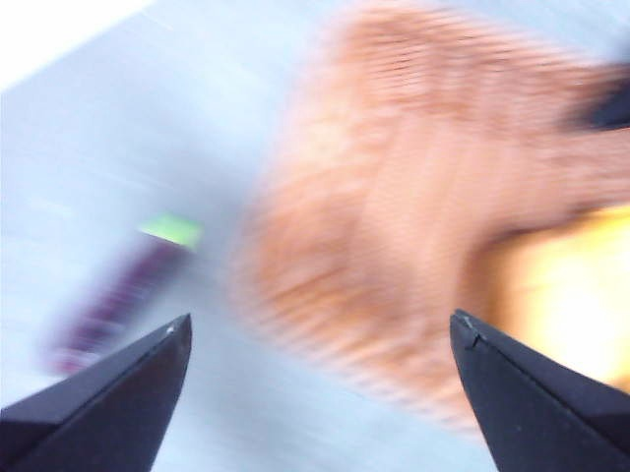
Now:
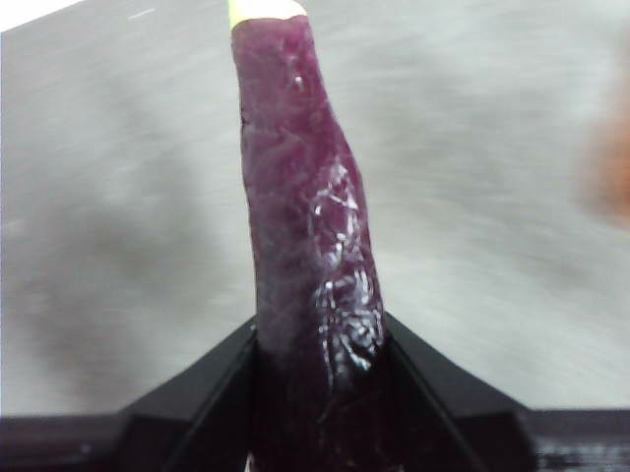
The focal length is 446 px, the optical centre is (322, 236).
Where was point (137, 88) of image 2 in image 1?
[156, 83]
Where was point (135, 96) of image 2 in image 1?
[154, 91]
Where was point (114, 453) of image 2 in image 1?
on the gripper
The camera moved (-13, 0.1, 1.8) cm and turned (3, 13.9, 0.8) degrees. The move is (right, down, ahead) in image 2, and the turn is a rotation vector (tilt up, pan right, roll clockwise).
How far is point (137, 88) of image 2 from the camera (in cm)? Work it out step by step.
In image 1: (156, 83)
Lens distortion: small
Corrected for the turn = (156, 83) rotated by (-3, -13.9, -0.8) degrees = (20, 94)
Disparity in x = 20 - 137 = -117 px
Pixels from centre = 20 - 322 = -302 px
Depth = (focal length * move right - pixels from centre * move ahead) / disparity = (446 * (-13) - (-302) * 1.8) / (-117) = (-5798 - (-543.6)) / (-117) = -5254.4 / (-117) = 44.9 cm
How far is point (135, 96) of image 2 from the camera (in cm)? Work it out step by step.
In image 1: (154, 91)
Lens distortion: small
Corrected for the turn = (154, 91) rotated by (-3, -13.9, -0.8) degrees = (17, 102)
Disparity in x = 17 - 135 = -118 px
Pixels from centre = 17 - 322 = -305 px
Depth = (focal length * move right - pixels from centre * move ahead) / disparity = (446 * (-13) - (-305) * 1.8) / (-118) = (-5798 - (-549)) / (-118) = -5249 / (-118) = 44.5 cm
